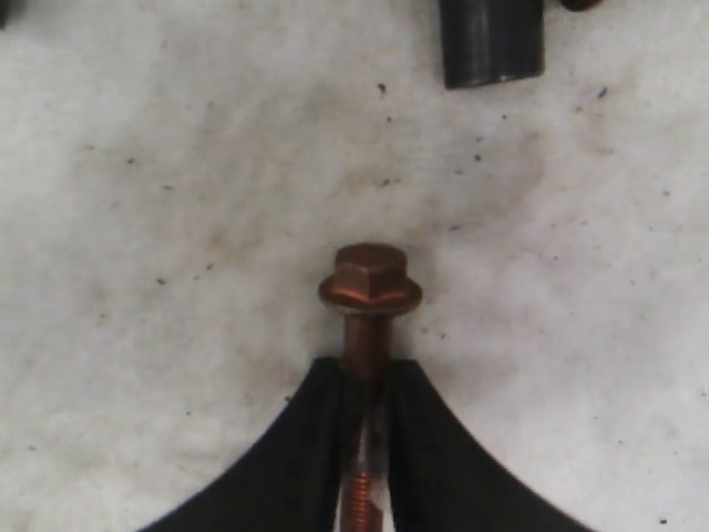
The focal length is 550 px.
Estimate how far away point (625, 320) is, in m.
0.12
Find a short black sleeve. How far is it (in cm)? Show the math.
Pixel: (493, 43)
Edge pixels: (442, 44), (543, 44)
Span in pixels = 543 - 442 = 101 px
Real span: about 1.7 cm
Distance = focal length * real span / span in pixels = 550 * 1.7 / 101 = 9.3 cm
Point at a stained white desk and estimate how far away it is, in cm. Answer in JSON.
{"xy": [156, 198], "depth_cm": 10.4}
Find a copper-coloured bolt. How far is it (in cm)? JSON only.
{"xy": [370, 278], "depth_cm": 10.0}
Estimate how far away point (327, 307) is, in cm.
11.4
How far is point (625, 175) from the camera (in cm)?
11.4
